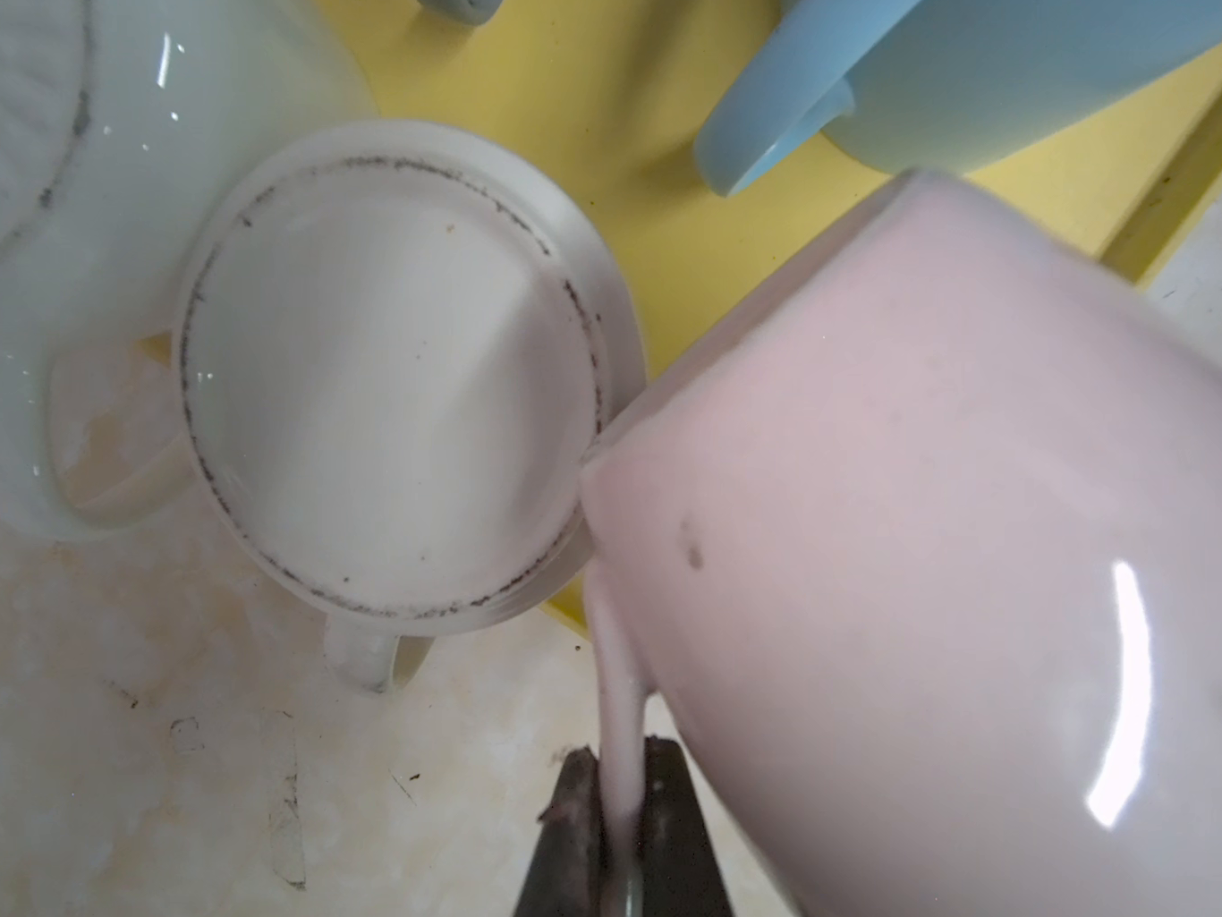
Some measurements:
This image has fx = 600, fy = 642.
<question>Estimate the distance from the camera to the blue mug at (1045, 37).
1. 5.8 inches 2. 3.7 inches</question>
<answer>2</answer>
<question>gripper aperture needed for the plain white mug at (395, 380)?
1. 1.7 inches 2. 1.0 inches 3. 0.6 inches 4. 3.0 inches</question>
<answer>4</answer>
